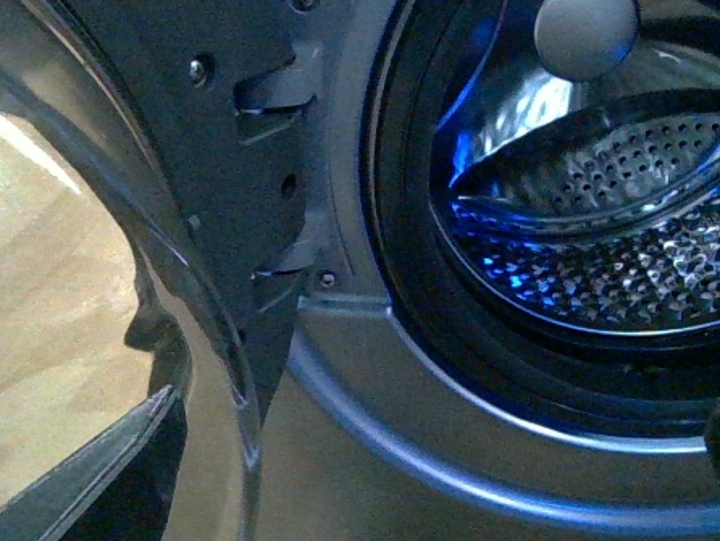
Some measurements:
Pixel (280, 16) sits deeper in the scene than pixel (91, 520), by 19.3 cm.
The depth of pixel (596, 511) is 46.3 cm.
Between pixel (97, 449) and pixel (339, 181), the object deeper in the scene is pixel (339, 181).
